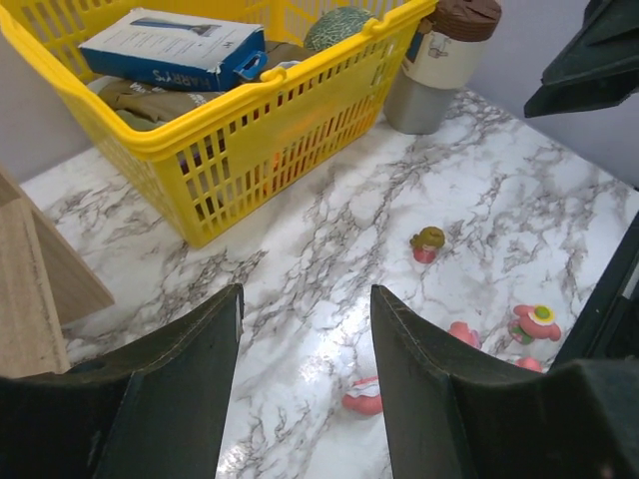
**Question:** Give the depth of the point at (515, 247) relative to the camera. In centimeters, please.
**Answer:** 59.4 cm

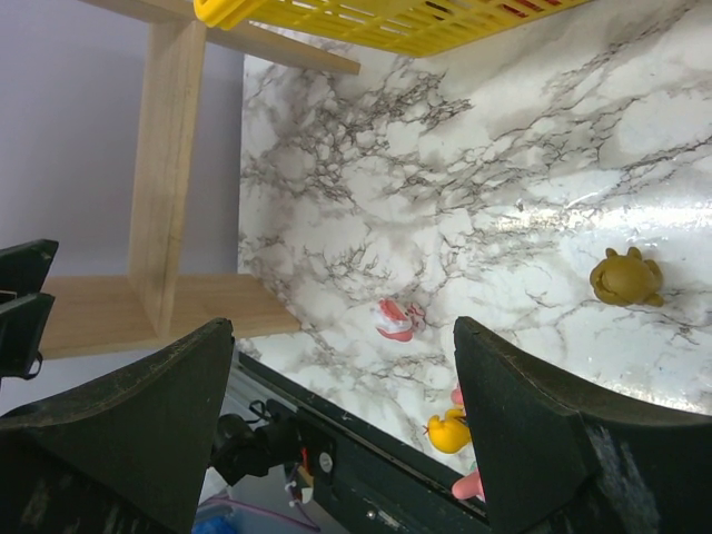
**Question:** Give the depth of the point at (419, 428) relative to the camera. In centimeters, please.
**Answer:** 49.6 cm

